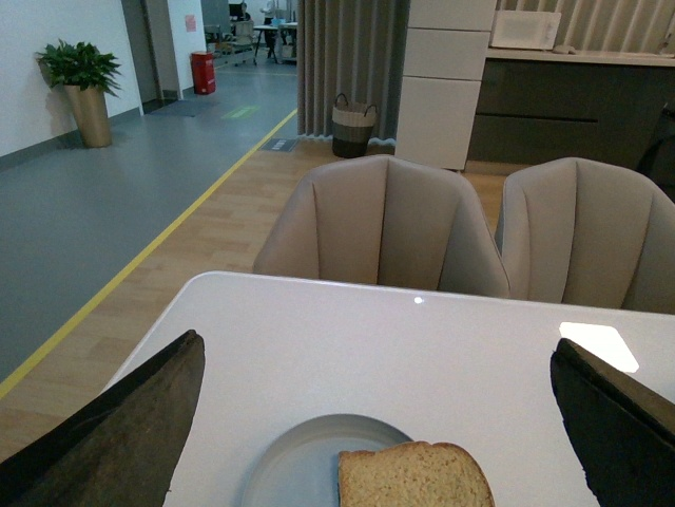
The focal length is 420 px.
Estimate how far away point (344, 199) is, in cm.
82.4
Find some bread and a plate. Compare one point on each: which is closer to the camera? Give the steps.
Bread: pixel (416, 477), depth ≈ 41.0 cm
Plate: pixel (294, 465), depth ≈ 45.5 cm
Comparison: 41.0 < 45.5
Closer: bread
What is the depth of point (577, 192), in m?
0.860
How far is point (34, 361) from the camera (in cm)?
156.9
